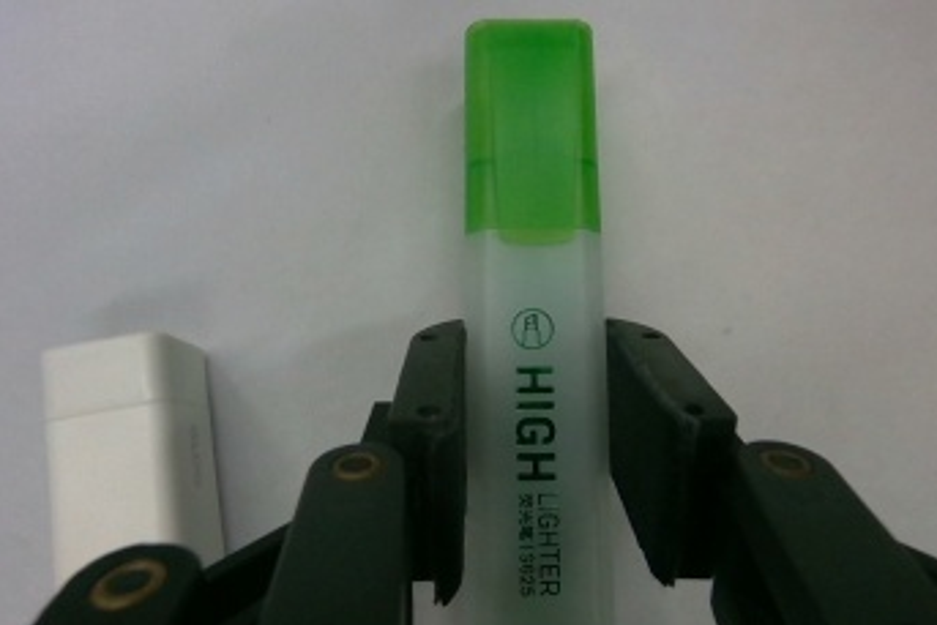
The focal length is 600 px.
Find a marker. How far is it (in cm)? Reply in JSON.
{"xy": [536, 372], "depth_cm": 8.5}
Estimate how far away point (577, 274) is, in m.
0.087
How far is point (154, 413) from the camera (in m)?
0.094
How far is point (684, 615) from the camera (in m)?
0.107
